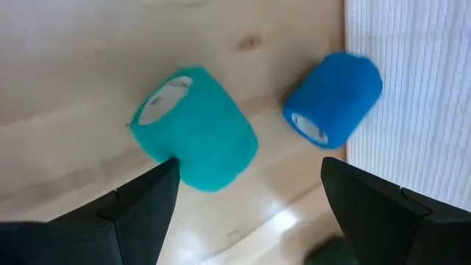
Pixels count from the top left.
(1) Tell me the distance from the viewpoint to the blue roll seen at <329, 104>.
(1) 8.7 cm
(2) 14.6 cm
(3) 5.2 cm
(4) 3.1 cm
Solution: (2) 14.6 cm
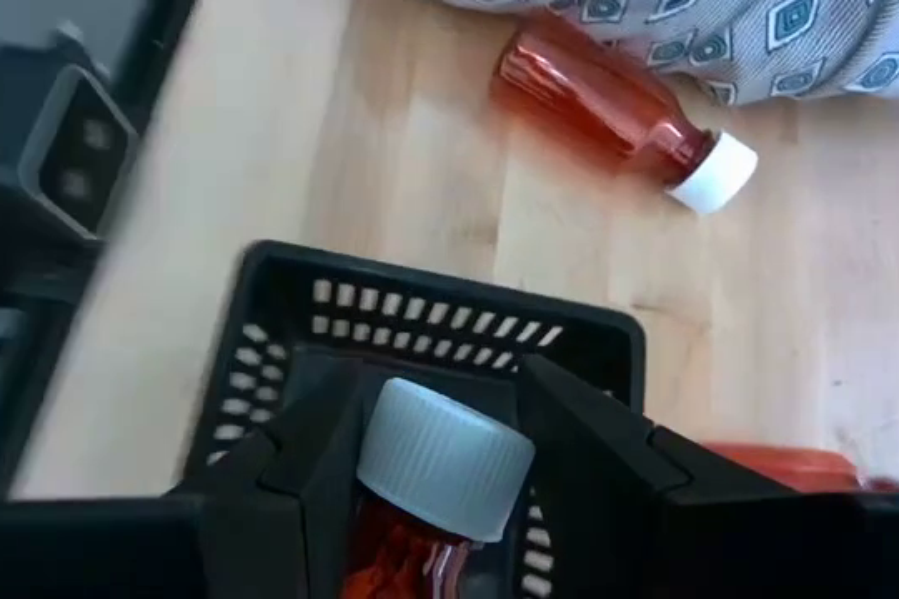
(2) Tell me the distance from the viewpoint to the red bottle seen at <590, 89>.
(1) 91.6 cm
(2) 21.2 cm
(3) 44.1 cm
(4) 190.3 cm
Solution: (2) 21.2 cm
